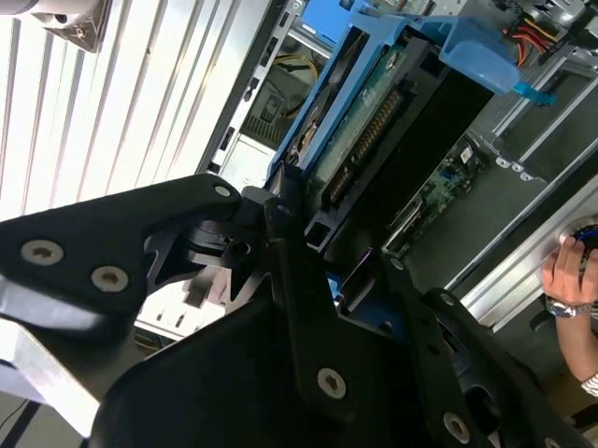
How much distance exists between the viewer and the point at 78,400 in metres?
0.061

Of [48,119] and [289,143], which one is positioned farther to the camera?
[48,119]

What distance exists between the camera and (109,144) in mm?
555

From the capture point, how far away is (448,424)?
0.223 ft

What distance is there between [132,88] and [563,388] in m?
2.410

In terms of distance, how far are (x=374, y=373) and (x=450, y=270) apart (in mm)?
442

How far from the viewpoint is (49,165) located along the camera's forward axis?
1.892 feet

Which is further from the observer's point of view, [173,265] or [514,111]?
[514,111]

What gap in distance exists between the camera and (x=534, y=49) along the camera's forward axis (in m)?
0.372

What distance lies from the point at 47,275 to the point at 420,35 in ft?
0.394

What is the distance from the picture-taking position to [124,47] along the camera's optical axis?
1.582ft

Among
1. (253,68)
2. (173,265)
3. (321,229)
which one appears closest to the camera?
(173,265)

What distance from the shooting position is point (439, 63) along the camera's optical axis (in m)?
0.105

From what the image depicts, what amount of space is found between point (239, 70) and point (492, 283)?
596 mm

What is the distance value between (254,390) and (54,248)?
4.5cm

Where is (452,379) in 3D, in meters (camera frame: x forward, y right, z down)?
(0.079, 0.034, 0.034)

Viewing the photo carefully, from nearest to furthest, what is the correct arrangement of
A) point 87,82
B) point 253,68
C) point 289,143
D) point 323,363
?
1. point 323,363
2. point 289,143
3. point 253,68
4. point 87,82

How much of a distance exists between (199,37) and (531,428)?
1.701 ft

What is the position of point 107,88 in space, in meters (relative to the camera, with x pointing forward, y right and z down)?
(0.511, -0.263, -0.187)

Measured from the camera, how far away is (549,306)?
27.35 inches

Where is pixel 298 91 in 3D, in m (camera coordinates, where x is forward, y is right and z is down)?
(0.496, 0.002, -0.176)

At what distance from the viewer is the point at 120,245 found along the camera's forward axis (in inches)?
2.96
